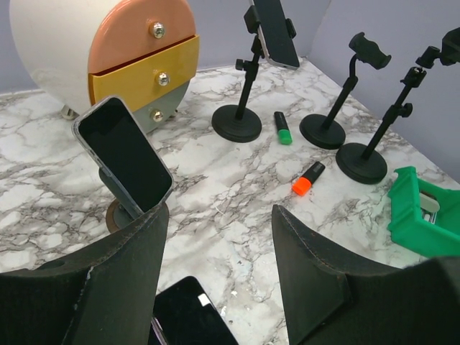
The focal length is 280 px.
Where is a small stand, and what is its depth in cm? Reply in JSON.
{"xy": [320, 129], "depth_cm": 66.0}
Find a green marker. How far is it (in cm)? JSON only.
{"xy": [284, 136], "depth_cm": 61.8}
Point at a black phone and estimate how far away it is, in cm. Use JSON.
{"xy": [185, 316], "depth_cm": 35.3}
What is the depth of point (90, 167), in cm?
47.9
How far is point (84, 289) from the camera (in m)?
0.064
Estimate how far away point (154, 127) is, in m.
0.541
